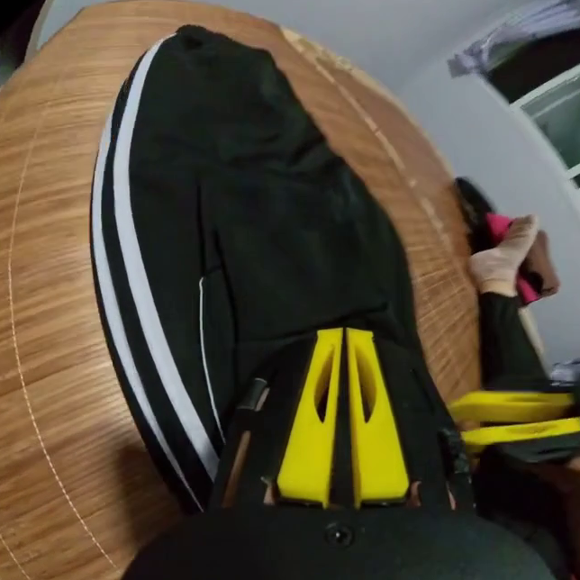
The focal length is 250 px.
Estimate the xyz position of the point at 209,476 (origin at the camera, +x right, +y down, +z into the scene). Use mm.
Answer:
(-55, 109, 124)

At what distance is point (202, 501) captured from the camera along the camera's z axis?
0.388ft

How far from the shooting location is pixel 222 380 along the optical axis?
159mm

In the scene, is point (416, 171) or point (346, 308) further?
point (416, 171)

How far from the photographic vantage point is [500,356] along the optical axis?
37.4 centimetres

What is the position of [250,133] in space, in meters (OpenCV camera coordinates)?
(-0.056, -0.198, 0.297)

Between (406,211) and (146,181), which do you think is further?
(406,211)

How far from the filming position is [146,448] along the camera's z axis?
0.431 feet

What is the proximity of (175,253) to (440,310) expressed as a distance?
42.6 cm

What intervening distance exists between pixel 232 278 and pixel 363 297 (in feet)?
0.433

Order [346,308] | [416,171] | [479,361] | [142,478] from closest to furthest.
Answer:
1. [142,478]
2. [346,308]
3. [479,361]
4. [416,171]

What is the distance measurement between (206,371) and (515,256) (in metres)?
0.756

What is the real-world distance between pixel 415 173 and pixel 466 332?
52.0 cm

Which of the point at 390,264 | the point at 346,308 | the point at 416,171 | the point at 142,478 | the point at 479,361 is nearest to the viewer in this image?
the point at 142,478

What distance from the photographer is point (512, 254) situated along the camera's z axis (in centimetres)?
51.4

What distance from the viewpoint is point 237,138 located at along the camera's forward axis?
280 mm

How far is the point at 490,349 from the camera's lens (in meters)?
0.403

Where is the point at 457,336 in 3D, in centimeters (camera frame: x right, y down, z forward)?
(31.8, 7.9, 40.7)

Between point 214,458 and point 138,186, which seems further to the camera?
point 138,186

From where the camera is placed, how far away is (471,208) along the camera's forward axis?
2.767 feet

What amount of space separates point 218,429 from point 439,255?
21.77 inches

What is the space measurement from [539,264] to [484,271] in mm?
241

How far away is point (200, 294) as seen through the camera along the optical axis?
7.02 inches
